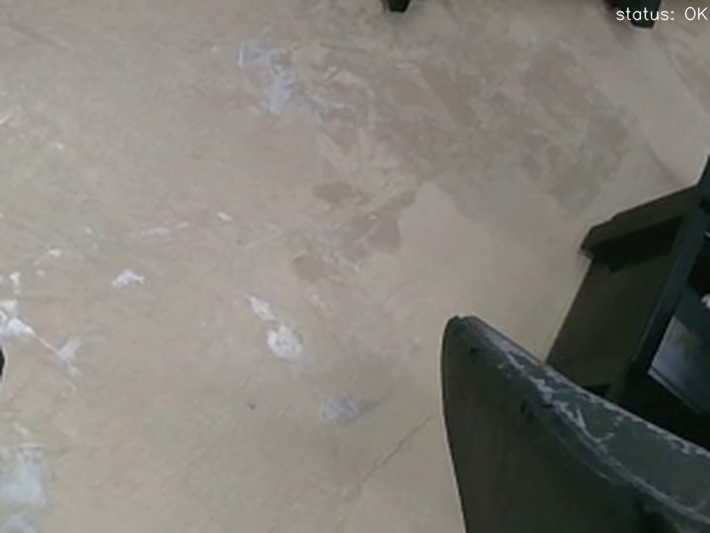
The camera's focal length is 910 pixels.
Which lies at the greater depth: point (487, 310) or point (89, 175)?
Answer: point (487, 310)
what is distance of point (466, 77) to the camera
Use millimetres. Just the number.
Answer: 466
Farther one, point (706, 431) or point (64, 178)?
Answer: point (706, 431)
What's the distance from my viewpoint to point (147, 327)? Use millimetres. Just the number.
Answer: 369
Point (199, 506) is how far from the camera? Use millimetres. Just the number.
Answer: 363
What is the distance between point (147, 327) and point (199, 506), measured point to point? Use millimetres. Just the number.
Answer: 74
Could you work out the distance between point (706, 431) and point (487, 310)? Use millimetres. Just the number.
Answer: 129
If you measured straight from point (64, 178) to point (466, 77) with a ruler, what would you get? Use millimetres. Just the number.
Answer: 213
